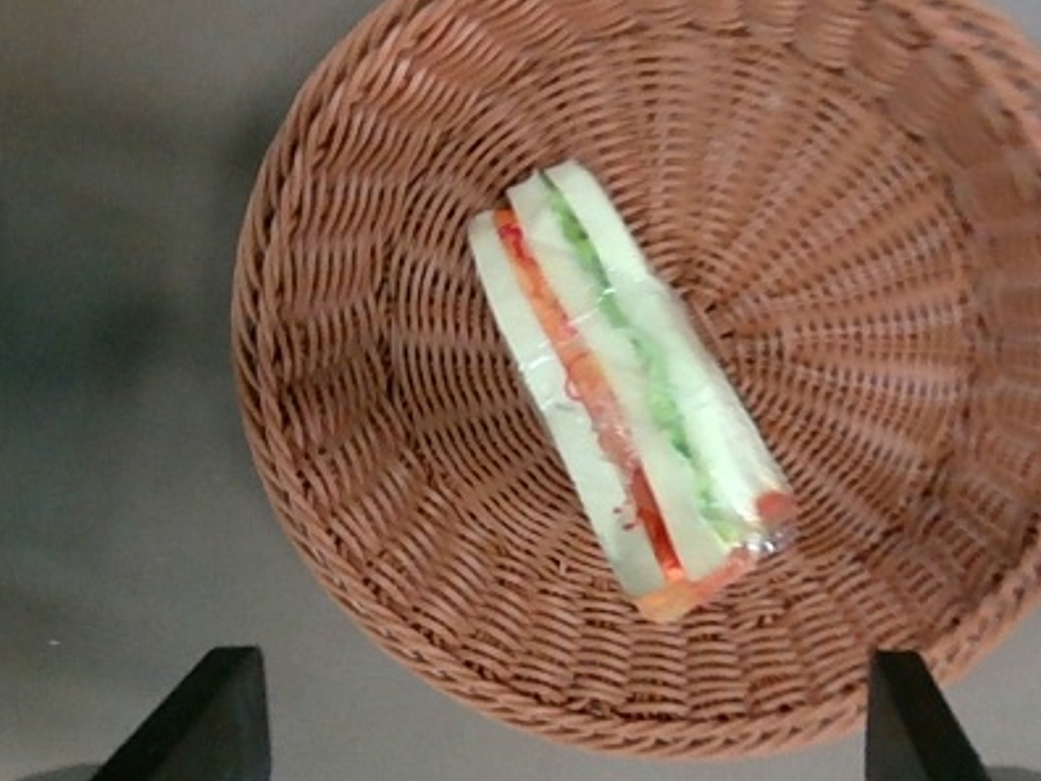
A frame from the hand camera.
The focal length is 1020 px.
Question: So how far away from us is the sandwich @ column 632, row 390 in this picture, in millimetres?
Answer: 292 millimetres

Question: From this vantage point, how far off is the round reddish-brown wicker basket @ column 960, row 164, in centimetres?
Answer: 34.1 centimetres

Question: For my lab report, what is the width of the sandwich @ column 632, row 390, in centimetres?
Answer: 5.2 centimetres

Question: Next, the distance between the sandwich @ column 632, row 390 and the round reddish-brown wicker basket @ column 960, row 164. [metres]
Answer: 0.140 metres

